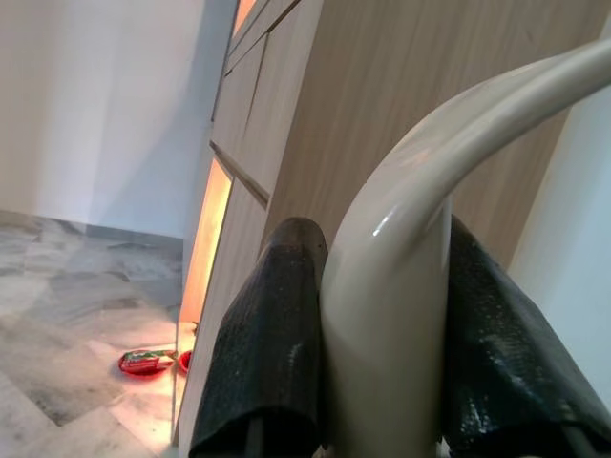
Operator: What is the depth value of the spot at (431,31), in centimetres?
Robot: 51.5 cm
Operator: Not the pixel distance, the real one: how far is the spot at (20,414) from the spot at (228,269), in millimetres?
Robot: 762 mm
